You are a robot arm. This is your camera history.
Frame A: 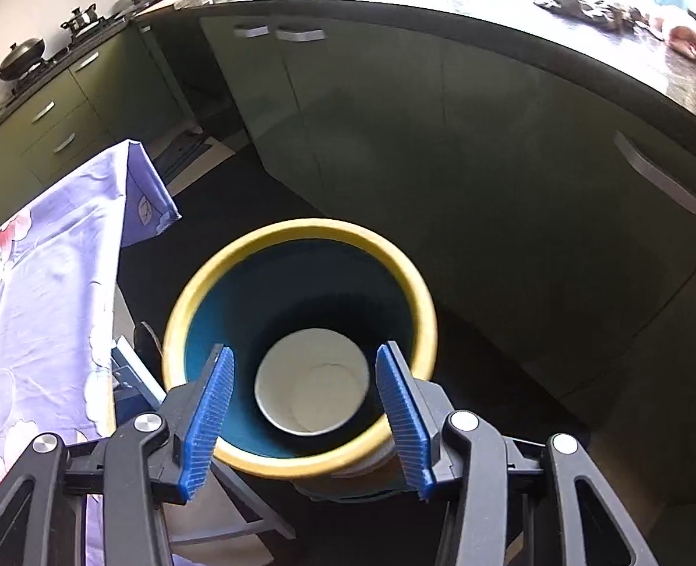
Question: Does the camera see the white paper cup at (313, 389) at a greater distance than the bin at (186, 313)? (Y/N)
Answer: Y

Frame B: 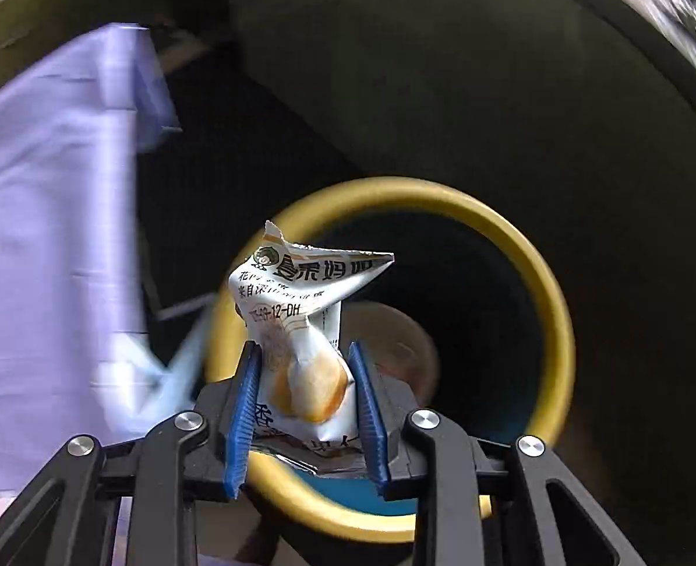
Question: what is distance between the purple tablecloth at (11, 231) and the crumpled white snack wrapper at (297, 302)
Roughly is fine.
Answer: 232 millimetres

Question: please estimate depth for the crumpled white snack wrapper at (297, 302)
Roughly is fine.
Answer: 99 millimetres

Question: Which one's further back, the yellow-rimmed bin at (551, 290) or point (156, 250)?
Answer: point (156, 250)

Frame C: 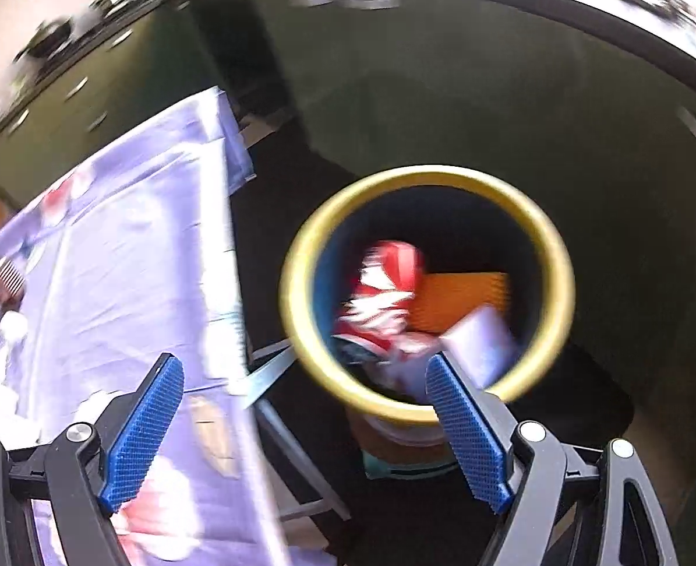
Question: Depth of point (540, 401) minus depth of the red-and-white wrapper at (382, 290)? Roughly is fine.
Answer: 419 millimetres

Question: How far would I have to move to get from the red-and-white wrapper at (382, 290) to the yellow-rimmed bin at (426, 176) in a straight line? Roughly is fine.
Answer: 116 millimetres

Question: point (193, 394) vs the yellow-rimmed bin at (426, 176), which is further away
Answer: the yellow-rimmed bin at (426, 176)

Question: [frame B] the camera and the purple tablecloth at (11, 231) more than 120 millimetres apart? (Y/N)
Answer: Y

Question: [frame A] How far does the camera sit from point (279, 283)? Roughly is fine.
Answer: 381 millimetres

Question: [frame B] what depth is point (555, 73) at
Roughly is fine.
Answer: 315 millimetres

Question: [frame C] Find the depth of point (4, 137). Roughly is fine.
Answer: 1000 millimetres

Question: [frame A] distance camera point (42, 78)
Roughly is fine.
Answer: 1005 millimetres

